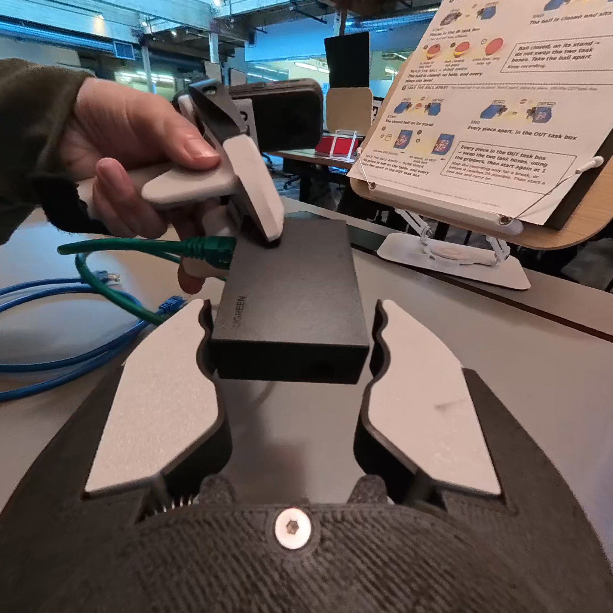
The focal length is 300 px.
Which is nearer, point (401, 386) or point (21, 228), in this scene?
point (401, 386)

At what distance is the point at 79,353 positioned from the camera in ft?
0.799

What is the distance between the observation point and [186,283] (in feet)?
0.633

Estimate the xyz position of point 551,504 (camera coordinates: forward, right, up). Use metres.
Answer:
(0.058, 0.046, -0.038)

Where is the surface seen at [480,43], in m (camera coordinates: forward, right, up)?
(0.424, 0.226, 0.343)

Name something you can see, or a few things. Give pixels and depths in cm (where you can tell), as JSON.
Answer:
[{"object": "black switch", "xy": [291, 290], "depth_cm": 11.9}, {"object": "grey table", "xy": [517, 348], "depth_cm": 32.0}, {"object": "instruction sheet", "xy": [517, 95], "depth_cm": 38.2}, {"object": "blue ethernet cord", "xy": [31, 368]}]

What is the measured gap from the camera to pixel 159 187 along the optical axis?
0.471 feet

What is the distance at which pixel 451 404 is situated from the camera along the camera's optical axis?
0.257 ft

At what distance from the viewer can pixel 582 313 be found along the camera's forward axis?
1.322 feet

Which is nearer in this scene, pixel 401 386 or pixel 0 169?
pixel 401 386

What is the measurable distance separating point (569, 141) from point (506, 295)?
0.182 meters

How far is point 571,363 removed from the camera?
1.009 feet

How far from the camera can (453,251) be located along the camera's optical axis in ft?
1.767

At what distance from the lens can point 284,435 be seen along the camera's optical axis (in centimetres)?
19.9

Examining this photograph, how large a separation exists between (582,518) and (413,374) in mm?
42

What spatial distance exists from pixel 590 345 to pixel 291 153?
7.194 ft

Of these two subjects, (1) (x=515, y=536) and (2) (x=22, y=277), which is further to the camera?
(2) (x=22, y=277)

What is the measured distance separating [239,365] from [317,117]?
0.211m
